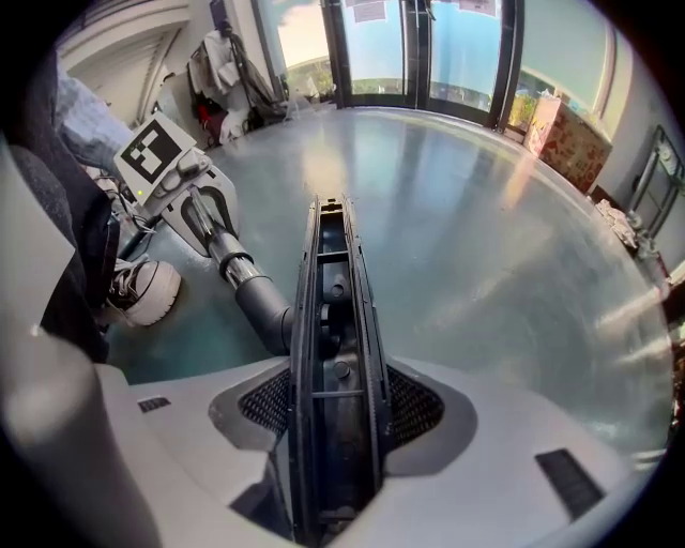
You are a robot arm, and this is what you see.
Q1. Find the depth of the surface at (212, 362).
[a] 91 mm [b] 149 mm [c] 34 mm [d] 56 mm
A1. b

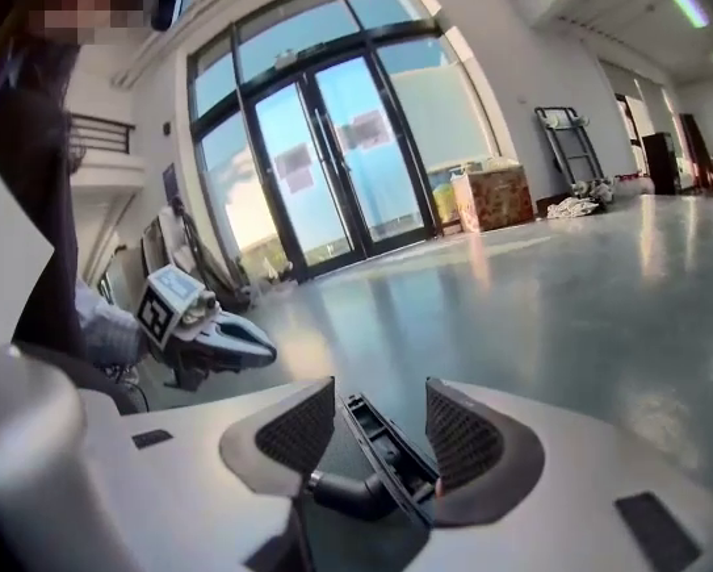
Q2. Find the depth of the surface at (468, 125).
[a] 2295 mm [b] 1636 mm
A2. b

